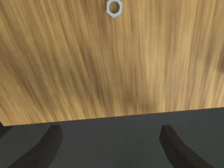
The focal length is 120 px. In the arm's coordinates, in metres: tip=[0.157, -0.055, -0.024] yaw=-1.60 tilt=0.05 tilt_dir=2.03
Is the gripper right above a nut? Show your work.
Nut: at (111, 2)
Spot straight below the gripper: (112, 115)
Offset right in the picture ≈ -0.002 m
Offset up in the picture ≈ 0.124 m
Picture right, in the arm's axes = (cos(yaw), sin(yaw)) = (cos(-1.60), sin(-1.60)) = (-0.029, -1.000)
Picture up, in the arm's axes = (-sin(yaw), cos(yaw)) = (1.000, -0.029)
Move = offset right * picture right + offset up * picture up = -0.002 * (-0.029, -1.000) + 0.124 * (1.000, -0.029) = (0.124, -0.002) m
Goal = tip + move = (0.157, -0.055) + (0.124, -0.002) = (0.281, -0.057) m
Length of the move = sqrt(0.124^2 + (-0.002)^2) = 0.124 m
Lined up (within 0.02 m)? 0.124 >= 0.02, so no
